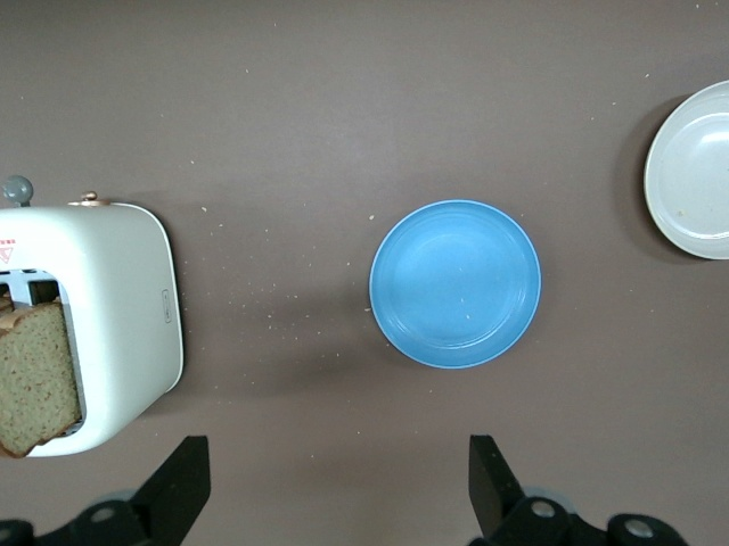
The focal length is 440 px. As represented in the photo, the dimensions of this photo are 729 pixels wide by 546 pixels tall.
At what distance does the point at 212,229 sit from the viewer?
1.708 ft

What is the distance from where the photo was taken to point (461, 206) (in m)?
0.502

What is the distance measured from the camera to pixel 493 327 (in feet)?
1.754

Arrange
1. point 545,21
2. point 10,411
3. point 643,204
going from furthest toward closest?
point 643,204
point 545,21
point 10,411

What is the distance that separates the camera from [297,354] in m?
0.547

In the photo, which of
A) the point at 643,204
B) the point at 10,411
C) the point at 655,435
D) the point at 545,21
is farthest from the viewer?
the point at 655,435

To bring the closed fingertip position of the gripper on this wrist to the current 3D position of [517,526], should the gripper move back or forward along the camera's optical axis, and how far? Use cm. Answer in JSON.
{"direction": "back", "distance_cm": 6.6}

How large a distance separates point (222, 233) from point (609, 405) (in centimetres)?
52.9

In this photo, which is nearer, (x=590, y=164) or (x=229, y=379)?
(x=590, y=164)

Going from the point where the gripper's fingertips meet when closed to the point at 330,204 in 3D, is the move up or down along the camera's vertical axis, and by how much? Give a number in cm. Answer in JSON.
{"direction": "up", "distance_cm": 14.8}

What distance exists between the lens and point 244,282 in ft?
1.743

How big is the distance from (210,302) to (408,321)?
0.241m

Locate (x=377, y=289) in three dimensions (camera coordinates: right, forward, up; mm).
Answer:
(11, 515, -14)

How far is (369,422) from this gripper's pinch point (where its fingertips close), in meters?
0.417

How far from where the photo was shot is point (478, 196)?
516mm

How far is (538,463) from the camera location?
0.573m

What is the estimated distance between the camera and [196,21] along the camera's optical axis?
48.3cm

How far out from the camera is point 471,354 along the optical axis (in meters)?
0.534

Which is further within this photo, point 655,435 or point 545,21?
point 655,435

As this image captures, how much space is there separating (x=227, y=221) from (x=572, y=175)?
16.06 inches

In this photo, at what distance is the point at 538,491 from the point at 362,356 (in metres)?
0.299

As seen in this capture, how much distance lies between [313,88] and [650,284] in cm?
46.5

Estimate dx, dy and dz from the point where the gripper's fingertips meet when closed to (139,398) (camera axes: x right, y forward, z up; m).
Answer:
(-0.215, 0.267, -0.057)

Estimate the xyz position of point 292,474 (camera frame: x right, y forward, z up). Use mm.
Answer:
(-99, 574, -258)

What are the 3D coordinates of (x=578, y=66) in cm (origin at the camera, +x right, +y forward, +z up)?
(23.6, 49.3, 23.8)

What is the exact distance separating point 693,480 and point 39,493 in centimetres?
86.1

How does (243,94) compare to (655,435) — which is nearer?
(243,94)
